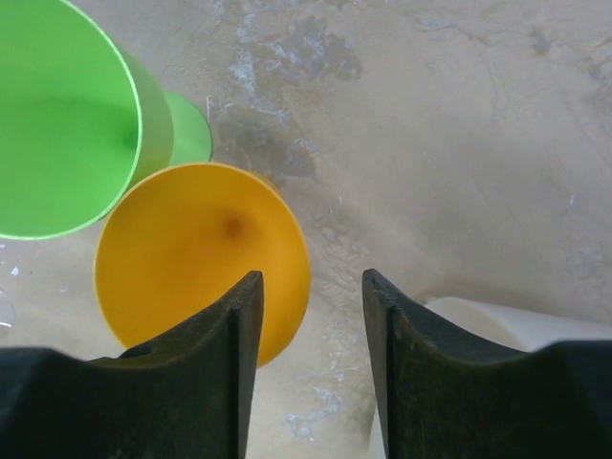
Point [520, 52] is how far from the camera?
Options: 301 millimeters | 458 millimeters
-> 301 millimeters
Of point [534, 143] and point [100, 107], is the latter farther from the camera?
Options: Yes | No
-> No
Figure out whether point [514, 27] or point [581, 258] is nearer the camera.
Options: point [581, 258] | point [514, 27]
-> point [514, 27]
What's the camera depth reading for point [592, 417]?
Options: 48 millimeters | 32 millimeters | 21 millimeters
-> 32 millimeters
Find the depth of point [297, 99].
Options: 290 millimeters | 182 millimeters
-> 290 millimeters
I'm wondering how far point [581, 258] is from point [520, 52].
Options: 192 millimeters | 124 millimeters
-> 192 millimeters
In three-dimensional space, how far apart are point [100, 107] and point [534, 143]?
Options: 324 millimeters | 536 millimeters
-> 324 millimeters
